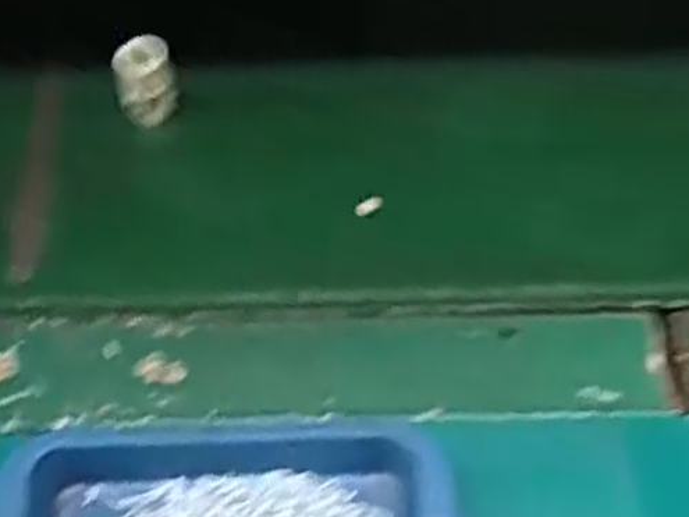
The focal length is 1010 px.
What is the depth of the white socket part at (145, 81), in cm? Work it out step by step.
Edge pixels: (147, 33), (147, 129)
Real size ~ 4.4 cm
Size in pixels = 129 - 33 = 96 px
Distance = focal length * real size / size in pixels = 1010 * 4.4 / 96 = 46.3 cm
